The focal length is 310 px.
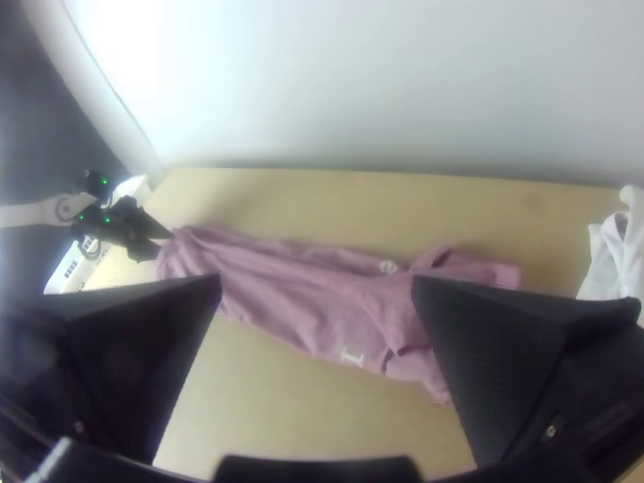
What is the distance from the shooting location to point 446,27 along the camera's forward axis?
339 millimetres

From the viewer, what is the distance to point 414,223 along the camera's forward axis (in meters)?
0.410

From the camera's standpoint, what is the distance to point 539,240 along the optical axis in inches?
12.44

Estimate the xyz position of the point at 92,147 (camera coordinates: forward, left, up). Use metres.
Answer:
(1.318, 1.302, 0.490)

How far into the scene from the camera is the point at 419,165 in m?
0.586

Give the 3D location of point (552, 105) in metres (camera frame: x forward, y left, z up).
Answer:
(0.349, -0.369, 0.201)

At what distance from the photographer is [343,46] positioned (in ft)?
1.441

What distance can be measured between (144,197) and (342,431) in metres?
0.818

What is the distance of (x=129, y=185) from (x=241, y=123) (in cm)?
54.2

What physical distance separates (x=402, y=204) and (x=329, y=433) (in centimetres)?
32.2

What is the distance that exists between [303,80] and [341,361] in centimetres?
49.6

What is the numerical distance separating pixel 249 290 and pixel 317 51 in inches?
16.54

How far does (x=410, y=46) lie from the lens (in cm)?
39.1

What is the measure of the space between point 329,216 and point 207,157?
25.91 inches

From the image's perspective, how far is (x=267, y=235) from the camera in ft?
1.643

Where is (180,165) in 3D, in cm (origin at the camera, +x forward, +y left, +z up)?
(109.4, 56.1, 29.0)

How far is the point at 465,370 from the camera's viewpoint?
75mm

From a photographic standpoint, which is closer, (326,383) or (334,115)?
(326,383)

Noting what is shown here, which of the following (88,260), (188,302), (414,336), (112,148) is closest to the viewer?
(188,302)

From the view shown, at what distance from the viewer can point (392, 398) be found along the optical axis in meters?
0.284

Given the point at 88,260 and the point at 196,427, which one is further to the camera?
the point at 88,260

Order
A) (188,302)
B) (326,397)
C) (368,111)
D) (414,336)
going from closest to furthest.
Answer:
(188,302) → (414,336) → (326,397) → (368,111)

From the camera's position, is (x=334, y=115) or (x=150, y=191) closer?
(x=334, y=115)
